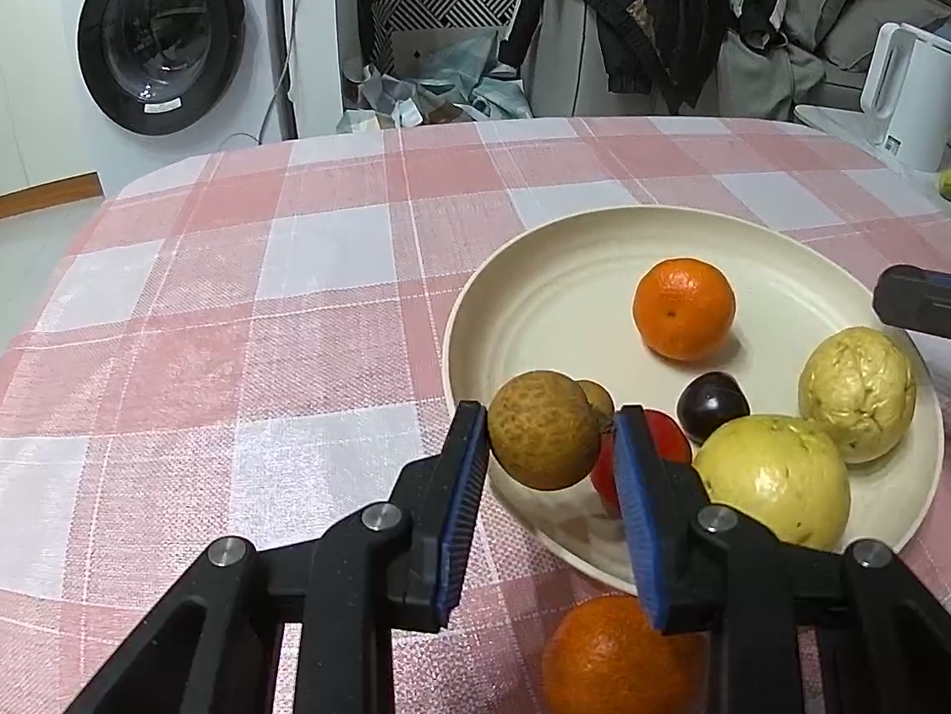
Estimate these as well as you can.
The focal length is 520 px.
Estimate the large orange at pixel (683, 297)'s real width, not how big it looks in the image.
approximately 4.0 centimetres
Give me the range from the camera to the large orange at pixel (683, 297).
approximately 19.1 centimetres
Depth-wise, the red tomato at pixel (679, 442) or the cream plate at pixel (552, 297): which comes first?
the red tomato
